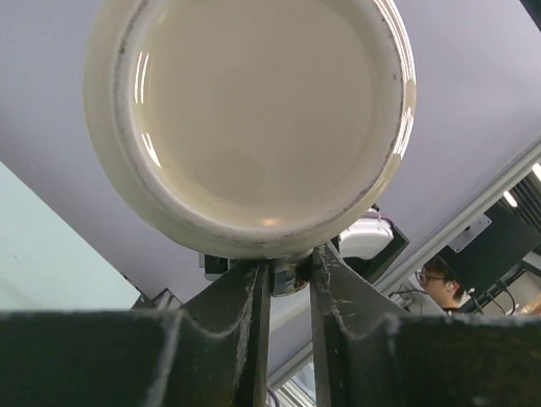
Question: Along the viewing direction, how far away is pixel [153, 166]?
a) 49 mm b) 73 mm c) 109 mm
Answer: c) 109 mm

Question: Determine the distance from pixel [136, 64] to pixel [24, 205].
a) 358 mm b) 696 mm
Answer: b) 696 mm

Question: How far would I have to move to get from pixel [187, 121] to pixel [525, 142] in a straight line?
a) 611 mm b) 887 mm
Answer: b) 887 mm

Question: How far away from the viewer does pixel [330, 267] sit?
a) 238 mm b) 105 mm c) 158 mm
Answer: b) 105 mm

